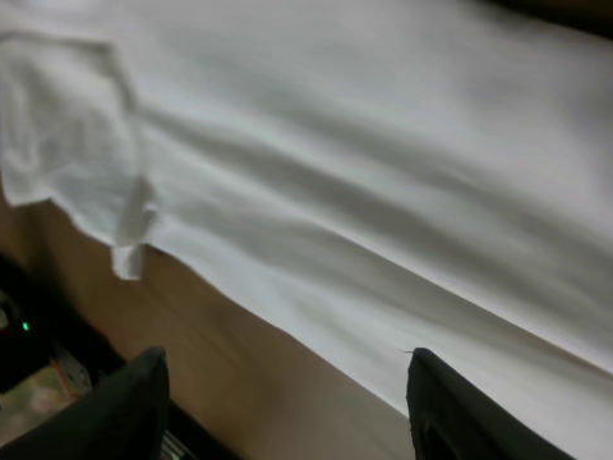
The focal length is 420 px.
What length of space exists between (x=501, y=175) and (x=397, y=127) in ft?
0.11

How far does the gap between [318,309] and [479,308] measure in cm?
7.0

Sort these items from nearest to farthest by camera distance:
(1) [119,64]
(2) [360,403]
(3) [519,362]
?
(3) [519,362] < (1) [119,64] < (2) [360,403]

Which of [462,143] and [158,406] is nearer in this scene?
[158,406]

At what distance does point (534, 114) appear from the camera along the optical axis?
116mm

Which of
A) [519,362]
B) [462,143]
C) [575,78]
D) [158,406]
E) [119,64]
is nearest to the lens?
[158,406]

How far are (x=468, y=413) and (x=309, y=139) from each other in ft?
0.36

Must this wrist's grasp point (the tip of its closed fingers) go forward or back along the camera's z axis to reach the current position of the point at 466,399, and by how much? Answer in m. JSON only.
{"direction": "back", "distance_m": 0.024}

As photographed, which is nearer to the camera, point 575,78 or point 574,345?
point 575,78

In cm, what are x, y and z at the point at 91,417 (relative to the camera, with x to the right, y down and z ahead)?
(-3.3, 2.8, 6.1)

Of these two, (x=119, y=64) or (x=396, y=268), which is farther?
(x=119, y=64)

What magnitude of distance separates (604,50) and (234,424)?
0.33 m

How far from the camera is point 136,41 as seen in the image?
17.6 centimetres

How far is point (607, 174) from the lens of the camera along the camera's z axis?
11.4cm

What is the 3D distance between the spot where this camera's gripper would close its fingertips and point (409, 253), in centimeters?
7.6

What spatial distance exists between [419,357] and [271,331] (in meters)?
0.16

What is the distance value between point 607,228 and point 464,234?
3.8 centimetres

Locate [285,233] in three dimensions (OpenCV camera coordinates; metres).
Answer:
(-0.009, 0.001, 0.181)

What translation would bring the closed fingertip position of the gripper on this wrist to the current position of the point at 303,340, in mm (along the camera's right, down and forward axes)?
(2, 24, 124)

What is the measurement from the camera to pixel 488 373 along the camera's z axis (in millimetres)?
159

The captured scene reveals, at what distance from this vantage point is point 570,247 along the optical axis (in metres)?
0.13

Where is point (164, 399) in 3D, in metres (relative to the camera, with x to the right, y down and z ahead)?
(-0.032, 0.038, 0.092)

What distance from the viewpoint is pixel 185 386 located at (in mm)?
348

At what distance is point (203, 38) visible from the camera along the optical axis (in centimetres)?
15.2

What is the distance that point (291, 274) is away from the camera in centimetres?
18.5

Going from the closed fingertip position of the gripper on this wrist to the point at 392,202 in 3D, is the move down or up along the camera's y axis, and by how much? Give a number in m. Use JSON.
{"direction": "up", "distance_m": 0.044}

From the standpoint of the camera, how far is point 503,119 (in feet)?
0.39
